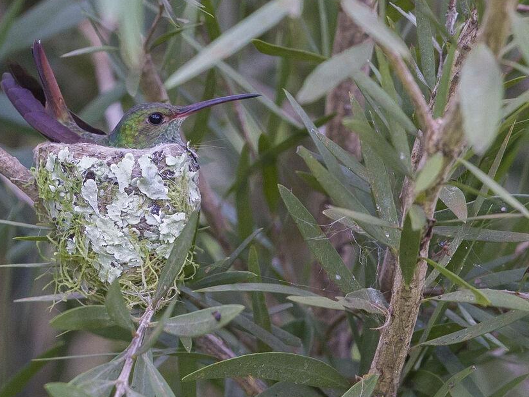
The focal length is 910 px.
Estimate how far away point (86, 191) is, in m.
0.210
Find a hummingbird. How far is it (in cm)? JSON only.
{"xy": [75, 129], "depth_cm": 25.7}
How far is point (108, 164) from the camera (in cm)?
21.6
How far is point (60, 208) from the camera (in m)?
0.207
